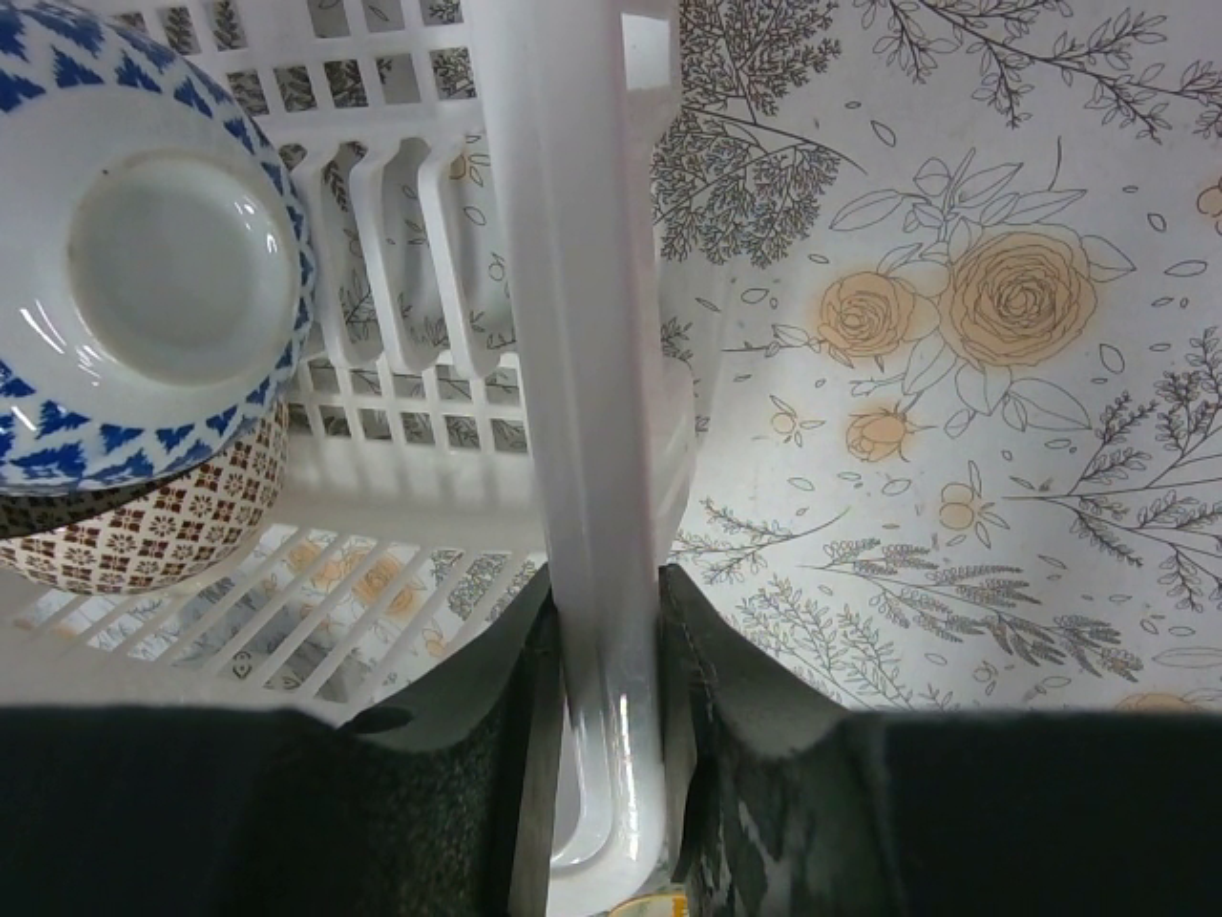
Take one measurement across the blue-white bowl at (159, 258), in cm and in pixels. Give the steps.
Real size ≈ 9.6 cm
Opposite edges: (157, 44), (157, 476)
Size in pixels = 476 − 44 = 432 px
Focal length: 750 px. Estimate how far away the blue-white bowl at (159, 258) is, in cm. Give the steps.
Depth = focal length × real size ÷ size in pixels = 750 × 9.6 ÷ 432 = 16.7 cm
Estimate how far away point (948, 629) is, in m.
0.27
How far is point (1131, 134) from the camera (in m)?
0.18
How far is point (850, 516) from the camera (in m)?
0.26
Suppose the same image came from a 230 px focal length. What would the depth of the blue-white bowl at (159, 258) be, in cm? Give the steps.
Depth = focal length × real size ÷ size in pixels = 230 × 9.6 ÷ 432 = 5.1 cm
